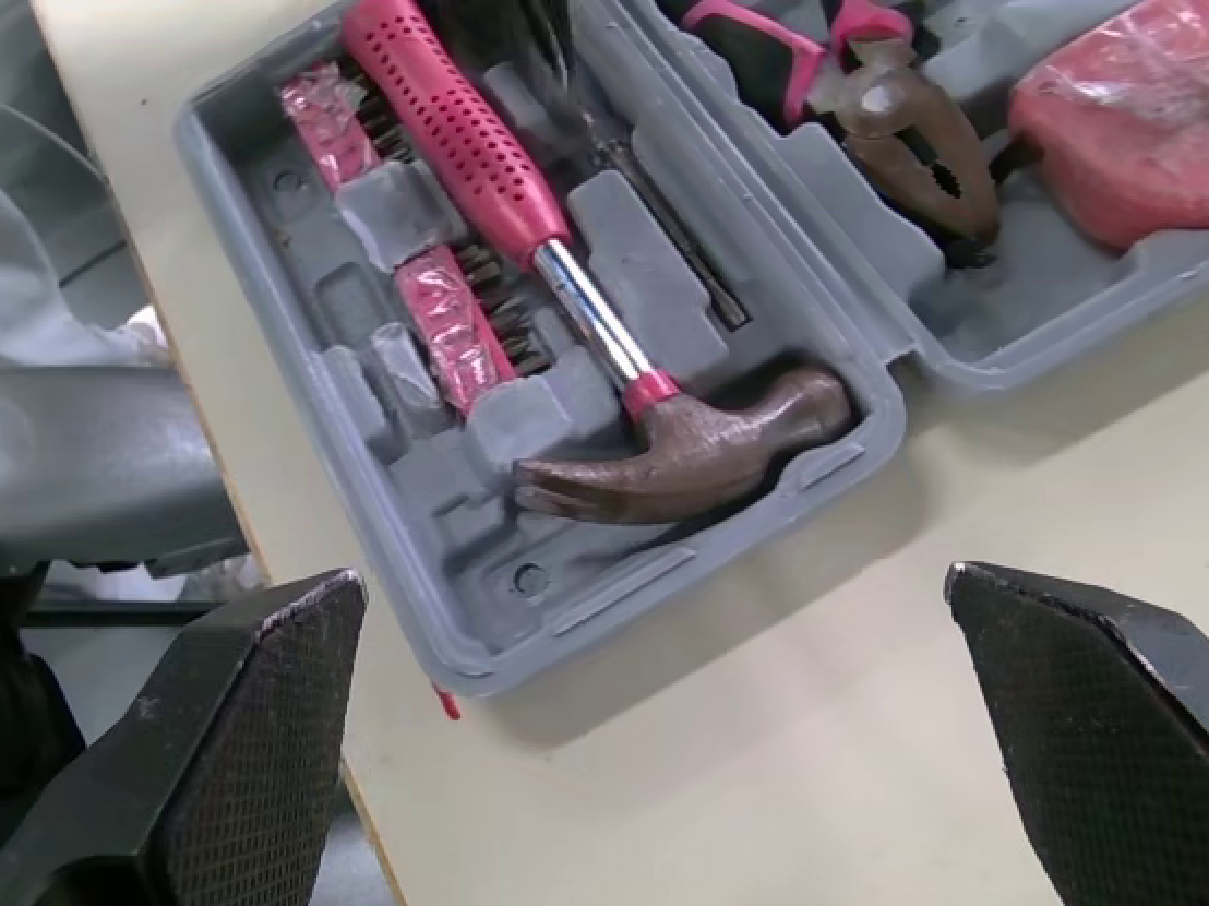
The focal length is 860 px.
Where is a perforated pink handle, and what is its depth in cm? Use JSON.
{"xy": [487, 173], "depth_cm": 22.0}
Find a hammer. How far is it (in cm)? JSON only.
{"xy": [710, 457], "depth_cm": 18.7}
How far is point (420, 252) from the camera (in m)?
0.221
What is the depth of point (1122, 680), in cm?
6.9
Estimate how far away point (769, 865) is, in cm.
17.3
